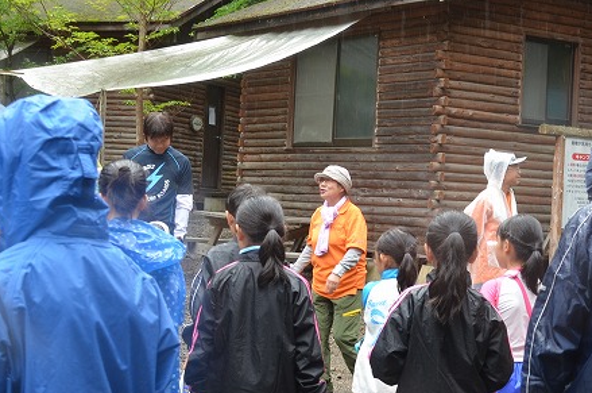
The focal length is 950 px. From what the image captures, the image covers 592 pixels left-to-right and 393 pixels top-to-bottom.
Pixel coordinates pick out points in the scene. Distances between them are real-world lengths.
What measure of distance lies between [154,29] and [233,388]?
1619 centimetres

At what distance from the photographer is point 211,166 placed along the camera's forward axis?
23.9 meters

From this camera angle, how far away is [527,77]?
13290 millimetres

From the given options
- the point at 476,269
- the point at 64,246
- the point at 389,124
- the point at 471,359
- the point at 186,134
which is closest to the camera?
the point at 64,246

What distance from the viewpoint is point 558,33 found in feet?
43.7

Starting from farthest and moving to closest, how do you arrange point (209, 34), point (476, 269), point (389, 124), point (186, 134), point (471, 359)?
point (186, 134) > point (209, 34) > point (389, 124) > point (476, 269) > point (471, 359)

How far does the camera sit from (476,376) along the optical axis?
429cm

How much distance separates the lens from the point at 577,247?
10.5 ft

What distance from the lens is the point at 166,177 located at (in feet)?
26.0

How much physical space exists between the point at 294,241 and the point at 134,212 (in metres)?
9.71

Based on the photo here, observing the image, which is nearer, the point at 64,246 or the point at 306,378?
the point at 64,246

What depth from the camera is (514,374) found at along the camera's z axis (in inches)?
205

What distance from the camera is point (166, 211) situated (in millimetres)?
7944

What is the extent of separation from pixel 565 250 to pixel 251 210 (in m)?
1.76

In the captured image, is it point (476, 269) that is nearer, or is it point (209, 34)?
point (476, 269)

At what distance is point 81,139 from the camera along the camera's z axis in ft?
8.74

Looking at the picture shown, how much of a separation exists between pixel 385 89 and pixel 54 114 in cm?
1087

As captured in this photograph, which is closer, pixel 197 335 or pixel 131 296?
pixel 131 296

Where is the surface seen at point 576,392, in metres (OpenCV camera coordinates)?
(0.95, 0.66, 3.18)

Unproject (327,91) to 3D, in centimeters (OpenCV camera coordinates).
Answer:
(47, -159, 1437)

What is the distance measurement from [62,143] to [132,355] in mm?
616

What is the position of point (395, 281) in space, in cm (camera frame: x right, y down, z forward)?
(55, 47, 522)

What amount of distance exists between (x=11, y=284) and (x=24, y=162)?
0.34 meters
